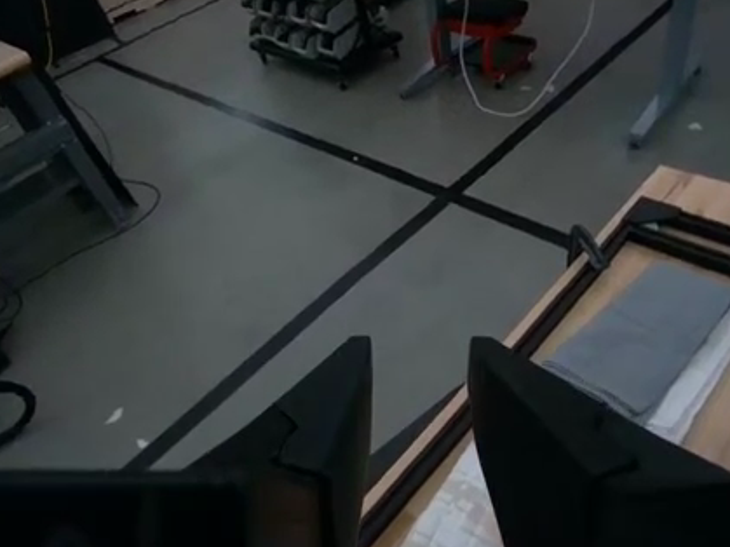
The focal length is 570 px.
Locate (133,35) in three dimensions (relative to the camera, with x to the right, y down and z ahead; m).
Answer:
(-2.052, -2.108, 5.011)

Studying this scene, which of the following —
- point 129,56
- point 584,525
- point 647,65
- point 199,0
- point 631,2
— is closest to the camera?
point 584,525

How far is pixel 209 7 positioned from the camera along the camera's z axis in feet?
16.94

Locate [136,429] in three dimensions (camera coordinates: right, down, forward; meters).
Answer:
(-0.760, 0.520, 1.893)

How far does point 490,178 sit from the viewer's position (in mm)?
2479

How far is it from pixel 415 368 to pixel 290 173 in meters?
1.42

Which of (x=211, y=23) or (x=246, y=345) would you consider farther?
(x=211, y=23)

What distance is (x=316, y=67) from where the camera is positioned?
358.1cm

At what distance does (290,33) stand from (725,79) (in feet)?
8.10

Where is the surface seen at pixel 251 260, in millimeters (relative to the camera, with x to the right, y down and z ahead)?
(-481, -56, 2416)

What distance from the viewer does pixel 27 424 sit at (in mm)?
2016

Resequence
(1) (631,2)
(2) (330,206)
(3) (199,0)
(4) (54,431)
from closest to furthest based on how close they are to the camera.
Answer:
(4) (54,431) < (2) (330,206) < (1) (631,2) < (3) (199,0)

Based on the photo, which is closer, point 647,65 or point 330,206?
point 330,206

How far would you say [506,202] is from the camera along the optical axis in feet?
7.65

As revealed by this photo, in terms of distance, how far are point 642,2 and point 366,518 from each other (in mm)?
3822

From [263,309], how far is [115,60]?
3533 mm

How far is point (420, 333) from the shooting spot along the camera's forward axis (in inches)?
75.71

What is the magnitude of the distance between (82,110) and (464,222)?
305.7 cm

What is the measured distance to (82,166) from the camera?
8.247ft

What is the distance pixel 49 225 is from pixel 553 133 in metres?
2.55

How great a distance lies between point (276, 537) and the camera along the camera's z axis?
4.2 centimetres

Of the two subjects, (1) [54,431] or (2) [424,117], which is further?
(2) [424,117]

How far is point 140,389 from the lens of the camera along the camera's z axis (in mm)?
2018
